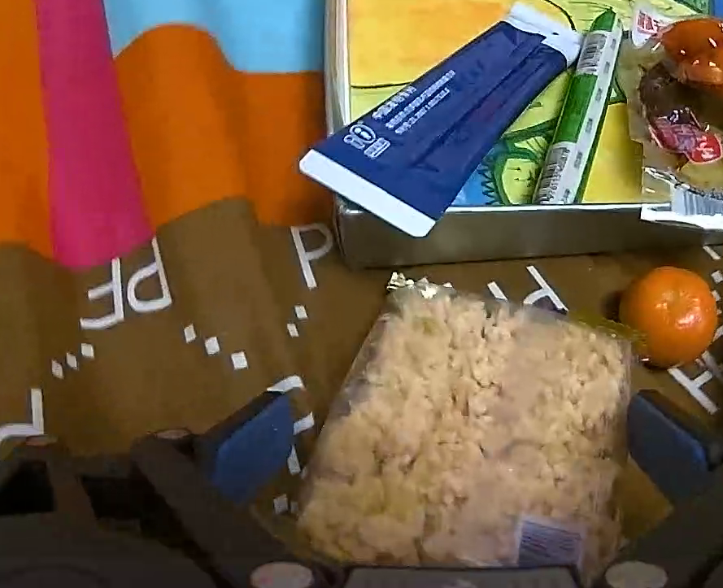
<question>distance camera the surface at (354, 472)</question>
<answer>133 mm</answer>
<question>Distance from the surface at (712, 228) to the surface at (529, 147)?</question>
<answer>81 mm</answer>
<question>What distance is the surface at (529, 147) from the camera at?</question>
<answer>225 mm</answer>
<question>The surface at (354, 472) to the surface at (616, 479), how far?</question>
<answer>61 mm</answer>
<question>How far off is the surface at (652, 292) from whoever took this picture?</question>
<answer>174 mm</answer>
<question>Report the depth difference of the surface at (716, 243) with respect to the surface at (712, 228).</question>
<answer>32 mm</answer>
